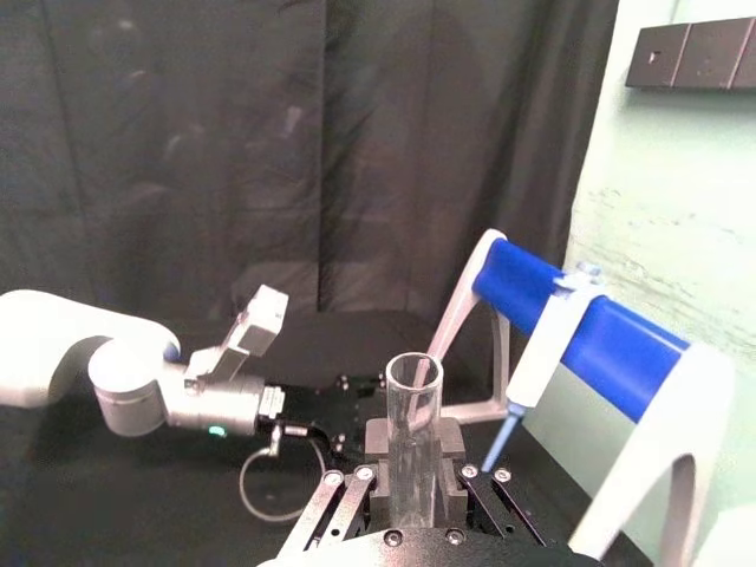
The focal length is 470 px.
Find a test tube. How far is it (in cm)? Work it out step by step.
Pixel: (414, 372)
Edges: (389, 440), (438, 440)
Apparent size = 438 − 389 = 49 px
True size ≈ 1.7 cm
Depth = focal length × true size ÷ apparent size = 470 × 1.7 ÷ 49 = 16.3 cm
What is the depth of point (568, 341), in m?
0.412
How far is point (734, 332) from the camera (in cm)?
65.2
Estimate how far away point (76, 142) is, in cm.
67.2
